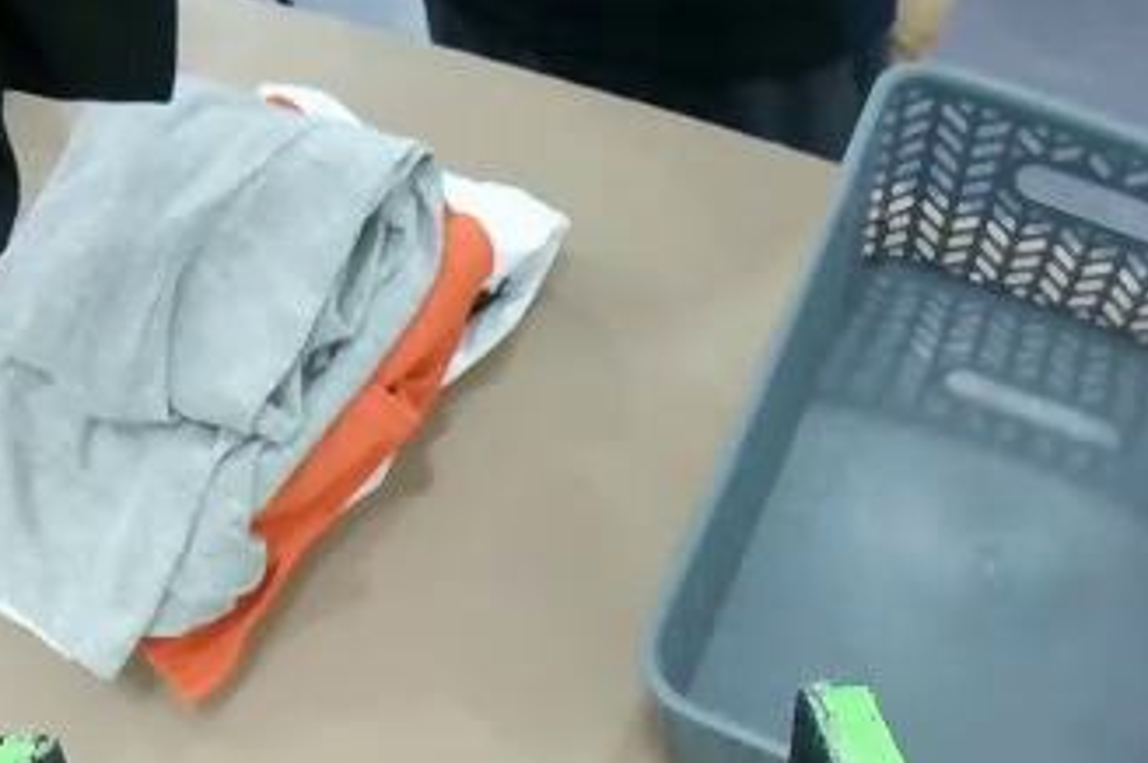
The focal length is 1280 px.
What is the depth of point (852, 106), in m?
0.89
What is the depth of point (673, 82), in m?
0.84
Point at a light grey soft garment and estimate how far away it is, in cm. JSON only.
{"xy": [222, 264], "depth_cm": 49.1}
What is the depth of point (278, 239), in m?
0.49
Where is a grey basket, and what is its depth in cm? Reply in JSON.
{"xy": [1023, 498], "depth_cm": 54.2}
